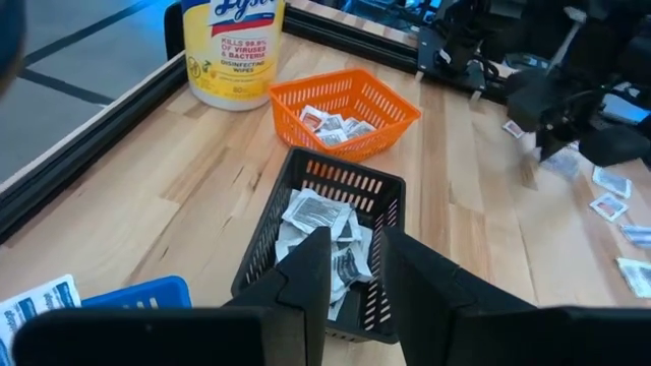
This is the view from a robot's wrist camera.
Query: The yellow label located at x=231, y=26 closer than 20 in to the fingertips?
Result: yes
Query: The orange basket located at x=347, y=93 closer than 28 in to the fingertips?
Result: yes
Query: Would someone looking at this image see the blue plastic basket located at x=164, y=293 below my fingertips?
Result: yes
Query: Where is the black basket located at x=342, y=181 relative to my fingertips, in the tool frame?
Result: right: 0.1 in; down: 2.0 in; forward: 8.3 in
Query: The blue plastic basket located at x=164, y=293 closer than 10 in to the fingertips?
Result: yes
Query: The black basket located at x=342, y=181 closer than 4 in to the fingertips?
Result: no
